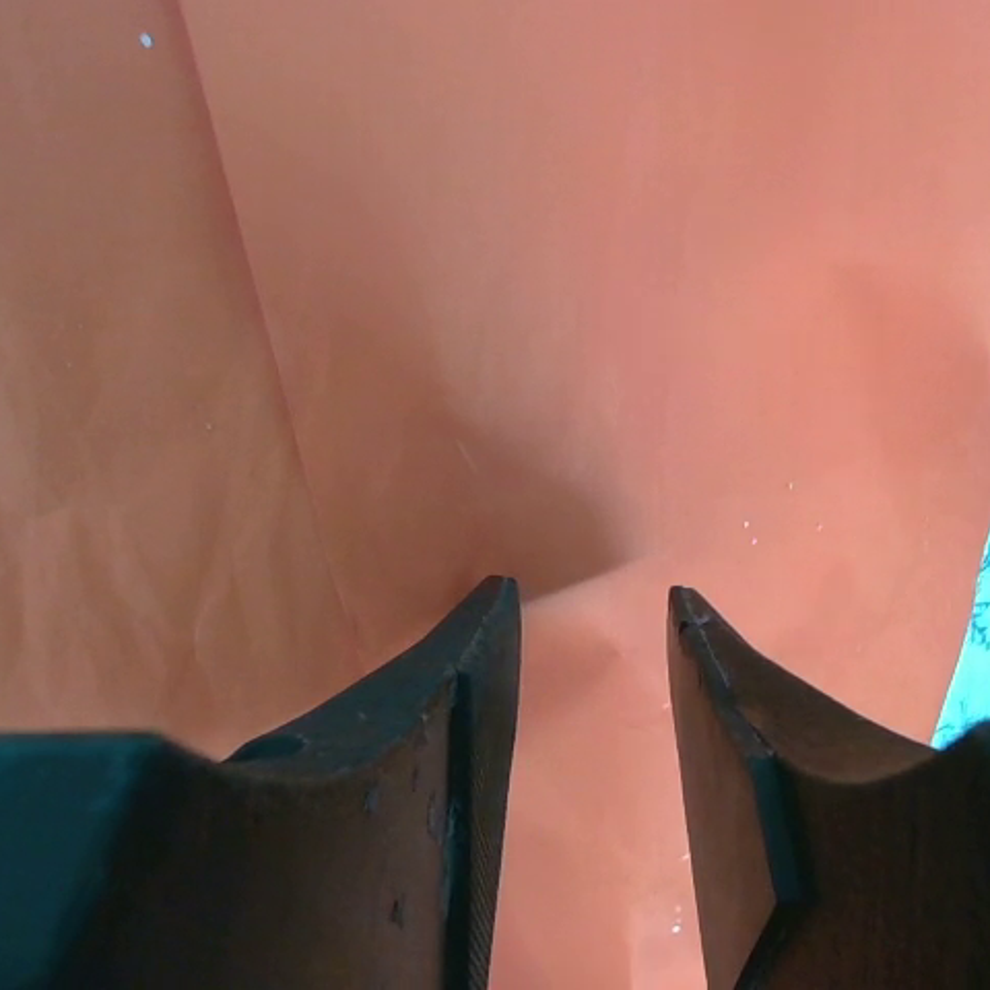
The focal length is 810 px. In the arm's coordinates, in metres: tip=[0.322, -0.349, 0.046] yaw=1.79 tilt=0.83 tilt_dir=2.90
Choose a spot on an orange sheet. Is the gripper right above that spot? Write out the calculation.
Orange sheet: at (636, 298)
Where the gripper would land: (542, 570)
Offset right in the image ≈ 0.018 m
Offset up in the image ≈ 0.055 m
Image right, in the arm's axes = (cos(yaw), sin(yaw)) = (cos(1.79), sin(1.79)) = (-0.217, 0.976)
Image up, in the arm's axes = (-sin(yaw), cos(yaw)) = (-0.976, -0.217)
Move = offset right × image right + offset up × image up = 0.018 × (-0.217, 0.976) + 0.055 × (-0.976, -0.217) = (-0.058, 0.006) m
Goal = tip + move = (0.322, -0.349) + (-0.058, 0.006) = (0.264, -0.343) m
Length of the move = √((-0.058)² + 0.006²) = 0.058 m
Lined up (within 0.02 m)? 0.058 ≥ 0.02, so no
